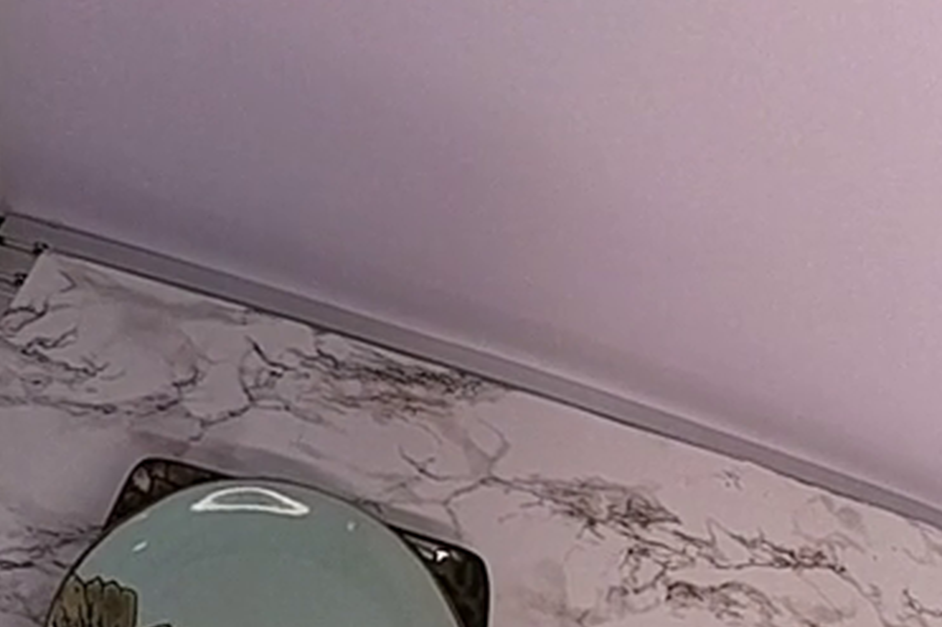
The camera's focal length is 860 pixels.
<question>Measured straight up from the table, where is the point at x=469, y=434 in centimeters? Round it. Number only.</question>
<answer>0</answer>
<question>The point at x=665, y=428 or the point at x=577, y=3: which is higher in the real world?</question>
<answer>point at x=577, y=3</answer>
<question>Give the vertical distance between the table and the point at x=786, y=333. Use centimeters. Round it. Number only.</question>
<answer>9</answer>
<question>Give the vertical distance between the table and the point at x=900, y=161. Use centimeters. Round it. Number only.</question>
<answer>24</answer>
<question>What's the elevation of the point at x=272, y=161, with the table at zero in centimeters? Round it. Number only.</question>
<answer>8</answer>
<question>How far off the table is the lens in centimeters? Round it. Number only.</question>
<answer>40</answer>
